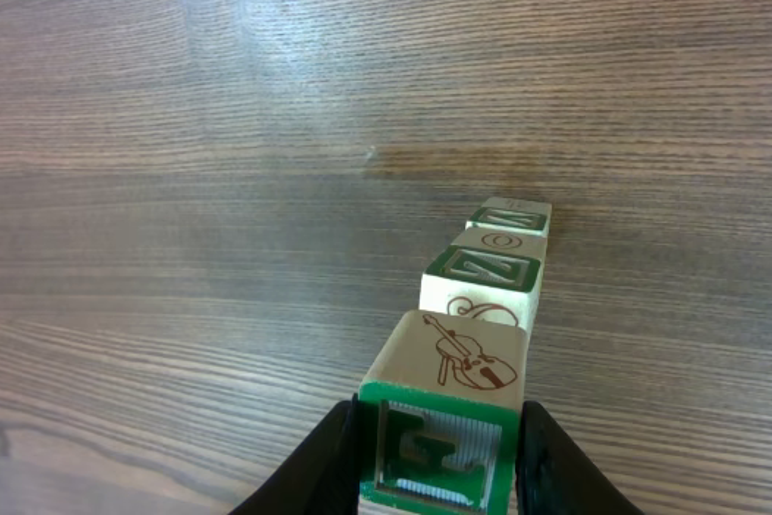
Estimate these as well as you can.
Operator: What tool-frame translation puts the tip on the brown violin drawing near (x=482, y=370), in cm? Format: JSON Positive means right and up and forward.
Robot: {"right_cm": 0.8, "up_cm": 1.1, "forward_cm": 0.3}
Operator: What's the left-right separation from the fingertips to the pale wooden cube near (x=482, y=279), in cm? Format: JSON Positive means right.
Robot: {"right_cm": 1.1}
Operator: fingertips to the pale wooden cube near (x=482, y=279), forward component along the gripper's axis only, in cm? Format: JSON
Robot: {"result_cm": 4.4}
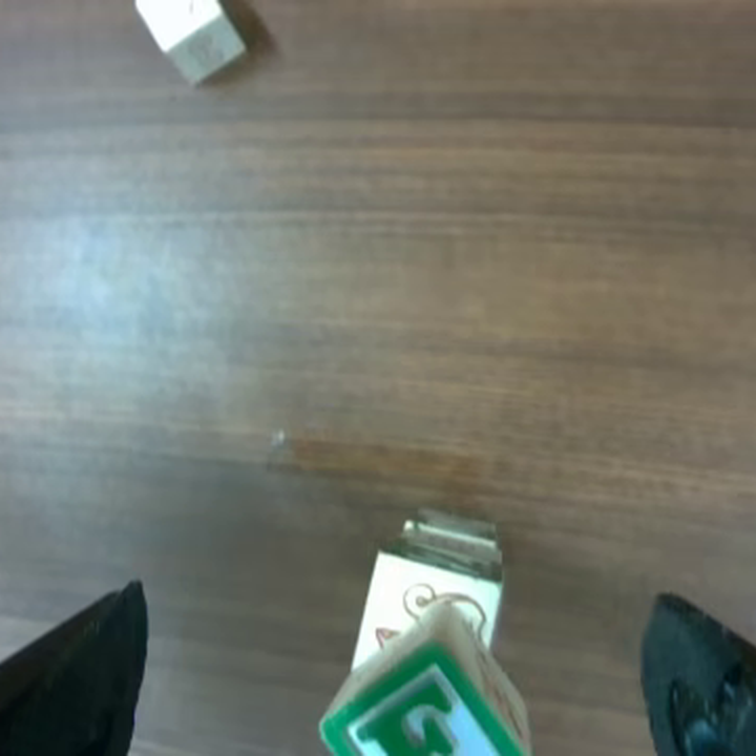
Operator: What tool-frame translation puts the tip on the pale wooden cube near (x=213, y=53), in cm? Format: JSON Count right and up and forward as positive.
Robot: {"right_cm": -8.4, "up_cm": 7.7, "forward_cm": 26.7}
